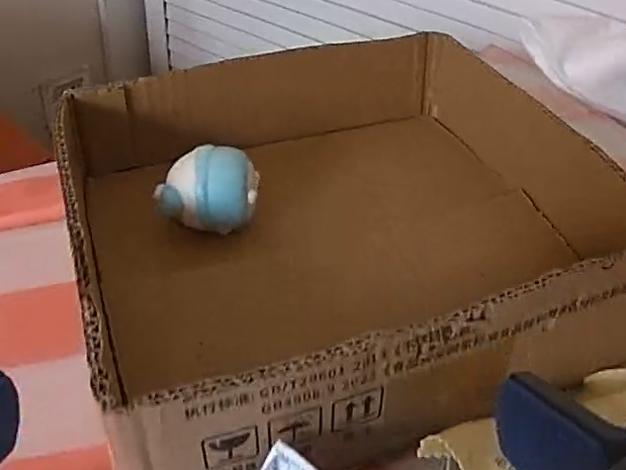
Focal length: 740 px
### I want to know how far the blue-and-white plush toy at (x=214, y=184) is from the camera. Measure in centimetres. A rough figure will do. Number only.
37

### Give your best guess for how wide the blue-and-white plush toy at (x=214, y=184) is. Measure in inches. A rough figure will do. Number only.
2

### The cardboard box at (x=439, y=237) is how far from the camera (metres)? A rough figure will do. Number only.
0.39

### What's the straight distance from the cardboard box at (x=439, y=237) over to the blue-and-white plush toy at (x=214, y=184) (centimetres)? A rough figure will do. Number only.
12

